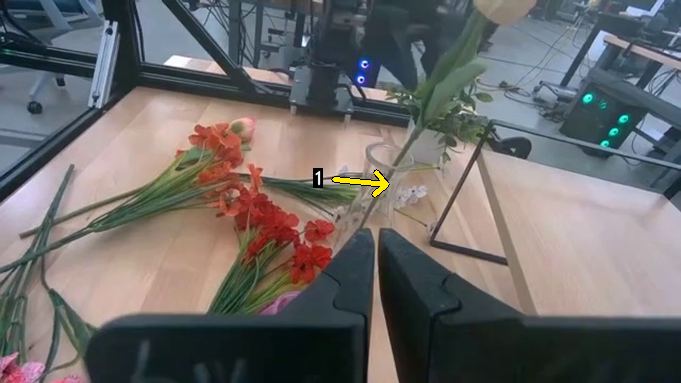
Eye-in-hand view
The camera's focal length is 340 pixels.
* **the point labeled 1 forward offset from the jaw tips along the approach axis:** 19.6 cm
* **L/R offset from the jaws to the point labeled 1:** Right 3.0 cm
